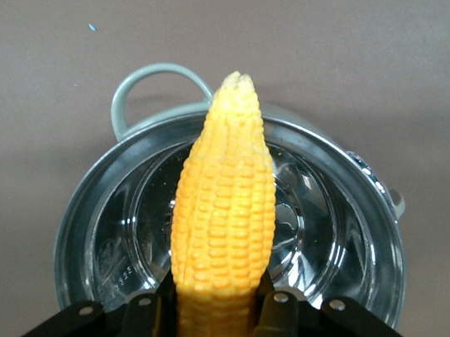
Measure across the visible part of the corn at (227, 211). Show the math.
Physical size ≈ 4.0 cm
Edges: (173, 209), (275, 214)
Size in pixels = √((275 − 173)² + (214 − 209)²) = 102 px
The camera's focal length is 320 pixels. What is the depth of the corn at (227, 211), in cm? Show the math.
Distance from the camera = focal length × physical size / size in pixels = 320 × 4.0 / 102 = 12.5 cm
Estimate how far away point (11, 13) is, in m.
0.313
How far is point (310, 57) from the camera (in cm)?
31.1
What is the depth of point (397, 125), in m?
0.320
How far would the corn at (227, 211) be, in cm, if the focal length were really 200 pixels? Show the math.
Distance from the camera = focal length × physical size / size in pixels = 200 × 4.0 / 102 = 7.8 cm
